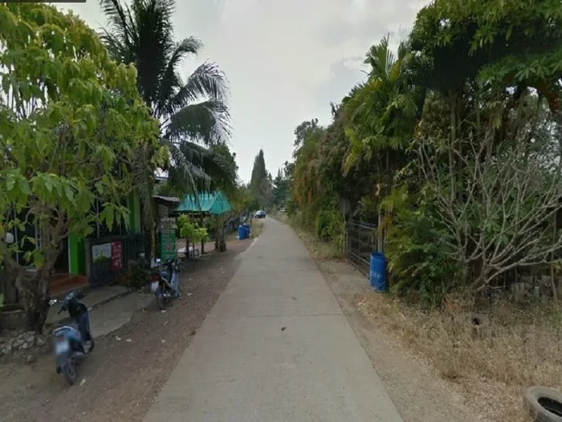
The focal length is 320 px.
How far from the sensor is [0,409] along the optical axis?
3.11m

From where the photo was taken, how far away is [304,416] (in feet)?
9.30

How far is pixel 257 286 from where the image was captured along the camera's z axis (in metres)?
7.77

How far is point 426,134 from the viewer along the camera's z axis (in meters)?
6.04

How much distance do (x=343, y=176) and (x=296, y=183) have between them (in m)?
4.52

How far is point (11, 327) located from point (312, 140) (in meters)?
11.1

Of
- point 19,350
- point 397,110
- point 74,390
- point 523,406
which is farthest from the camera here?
point 397,110

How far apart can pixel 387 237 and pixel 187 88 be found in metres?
6.52

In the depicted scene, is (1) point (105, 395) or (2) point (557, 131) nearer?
(1) point (105, 395)

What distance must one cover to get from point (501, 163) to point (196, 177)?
278 inches

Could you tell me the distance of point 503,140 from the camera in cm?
566

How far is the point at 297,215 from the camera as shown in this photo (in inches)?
985

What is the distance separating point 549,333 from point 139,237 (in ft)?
29.7

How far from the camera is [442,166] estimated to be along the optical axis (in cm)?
597

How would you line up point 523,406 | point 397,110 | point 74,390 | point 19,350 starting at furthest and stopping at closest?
point 397,110 > point 19,350 > point 74,390 > point 523,406

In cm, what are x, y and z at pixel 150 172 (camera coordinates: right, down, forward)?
(-294, -87, 716)

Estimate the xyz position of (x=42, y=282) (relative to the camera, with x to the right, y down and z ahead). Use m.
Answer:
(-3.39, 1.01, 4.52)

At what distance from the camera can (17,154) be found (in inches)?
116

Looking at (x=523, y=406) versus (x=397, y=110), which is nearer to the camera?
(x=523, y=406)

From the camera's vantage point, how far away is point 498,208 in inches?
190

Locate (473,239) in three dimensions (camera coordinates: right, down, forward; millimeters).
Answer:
(2943, 441, 4859)

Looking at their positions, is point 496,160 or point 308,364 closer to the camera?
point 308,364

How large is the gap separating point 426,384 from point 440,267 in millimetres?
2509
